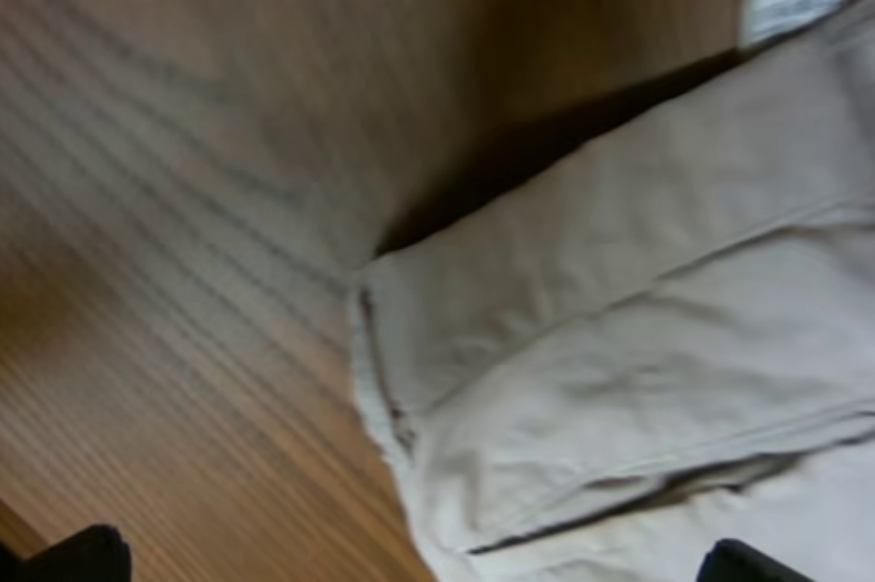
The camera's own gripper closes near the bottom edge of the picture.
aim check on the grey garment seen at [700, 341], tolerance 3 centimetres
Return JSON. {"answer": false}
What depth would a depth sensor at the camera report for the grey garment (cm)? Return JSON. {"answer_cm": 16.8}
